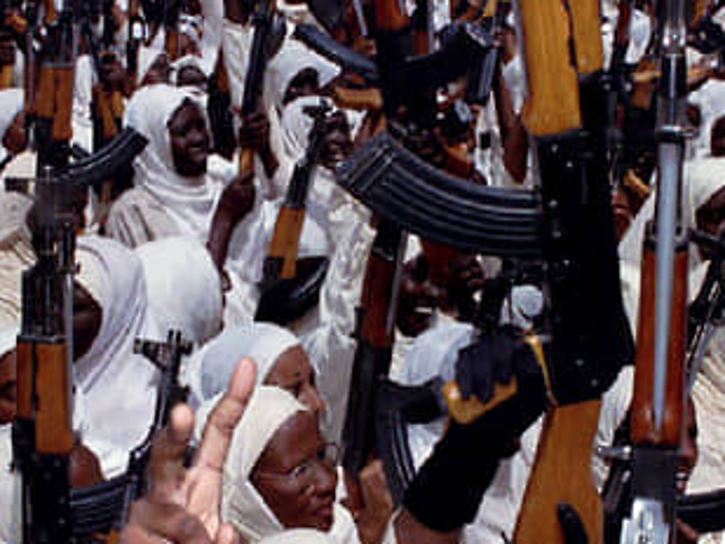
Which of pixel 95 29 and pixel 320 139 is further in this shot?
pixel 95 29

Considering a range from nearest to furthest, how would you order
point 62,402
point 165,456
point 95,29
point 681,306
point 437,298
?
point 165,456 < point 681,306 < point 62,402 < point 437,298 < point 95,29

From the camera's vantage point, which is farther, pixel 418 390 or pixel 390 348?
pixel 390 348

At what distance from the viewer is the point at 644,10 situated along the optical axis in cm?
1410

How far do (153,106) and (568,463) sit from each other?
5.78 meters

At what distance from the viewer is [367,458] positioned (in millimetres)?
4560

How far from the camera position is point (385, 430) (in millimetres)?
3999

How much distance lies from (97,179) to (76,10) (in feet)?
4.32

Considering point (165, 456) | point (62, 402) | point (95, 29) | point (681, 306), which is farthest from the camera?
point (95, 29)

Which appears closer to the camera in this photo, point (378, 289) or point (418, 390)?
point (418, 390)

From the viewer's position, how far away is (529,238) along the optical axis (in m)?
2.61

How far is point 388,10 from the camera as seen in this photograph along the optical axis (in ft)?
15.1

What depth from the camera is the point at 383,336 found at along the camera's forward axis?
15.1 ft

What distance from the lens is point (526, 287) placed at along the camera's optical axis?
282 centimetres

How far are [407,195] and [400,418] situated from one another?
114 cm

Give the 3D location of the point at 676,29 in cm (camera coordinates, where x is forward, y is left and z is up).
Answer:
(326, -74, 58)

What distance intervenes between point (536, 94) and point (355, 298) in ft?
11.2

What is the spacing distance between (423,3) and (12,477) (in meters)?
3.74

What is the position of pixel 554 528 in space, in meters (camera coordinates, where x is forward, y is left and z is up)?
(2.43, -0.34, -0.46)

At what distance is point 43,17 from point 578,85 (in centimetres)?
736

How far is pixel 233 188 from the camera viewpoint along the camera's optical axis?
7.18 metres

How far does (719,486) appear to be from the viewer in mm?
4668

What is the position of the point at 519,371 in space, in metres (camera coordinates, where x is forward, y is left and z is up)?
(2.31, -0.27, -0.17)
